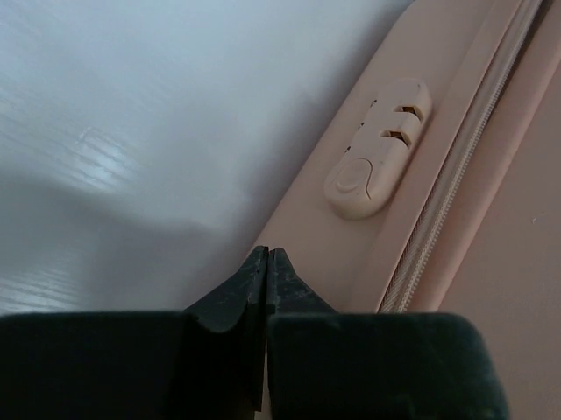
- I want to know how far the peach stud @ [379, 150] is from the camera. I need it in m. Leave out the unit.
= 0.153
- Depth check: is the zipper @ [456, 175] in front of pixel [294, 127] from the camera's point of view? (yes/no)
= Yes.
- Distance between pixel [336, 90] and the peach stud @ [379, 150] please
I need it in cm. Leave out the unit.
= 11.1
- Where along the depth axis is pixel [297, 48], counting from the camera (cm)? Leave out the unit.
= 21.3
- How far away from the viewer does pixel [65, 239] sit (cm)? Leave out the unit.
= 14.1
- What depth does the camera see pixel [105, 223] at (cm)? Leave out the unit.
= 15.2
